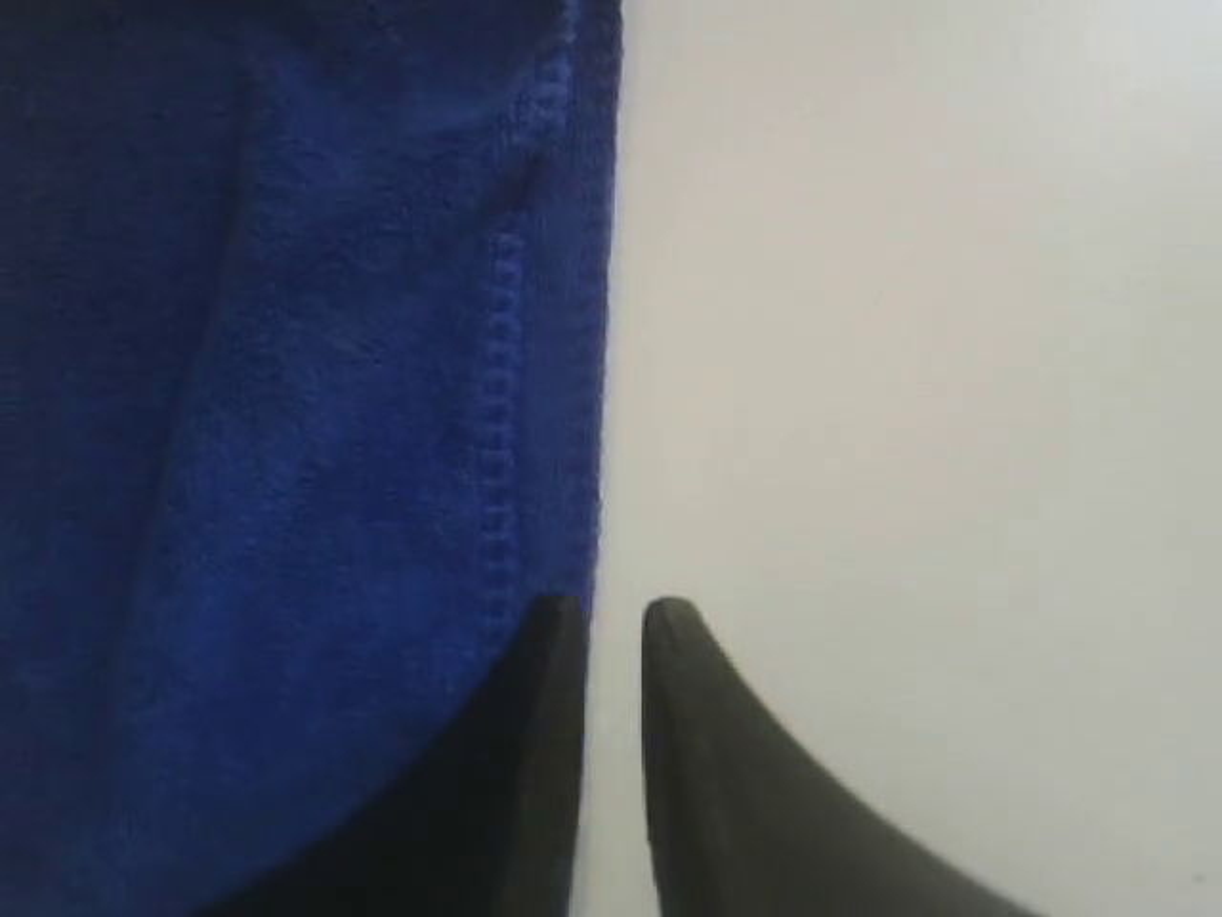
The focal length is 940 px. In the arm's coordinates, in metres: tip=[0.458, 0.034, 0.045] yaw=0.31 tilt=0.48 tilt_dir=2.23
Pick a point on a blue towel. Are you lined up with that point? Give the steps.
Blue towel: pixel (302, 228)
Where the gripper would land: (641, 630)
Gap right in the image ≈ -0.056 m
Gap up in the image ≈ 0.065 m
Image right, in the arm's axes = (cos(yaw), sin(yaw)) = (cos(0.31), sin(0.31)) = (0.952, 0.305)
Image up, in the arm's axes = (-sin(yaw), cos(yaw)) = (-0.305, 0.952)
Move = gap right × image right + gap up × image up = -0.056 × (0.952, 0.305) + 0.065 × (-0.305, 0.952) = (-0.073, 0.045) m
Target = tip + move = (0.458, 0.034) + (-0.073, 0.045) = (0.385, 0.079) m
Length of the move = √((-0.073)² + 0.045²) = 0.086 m
Lined up (within 0.02 m)? 0.086 ≥ 0.02, so no
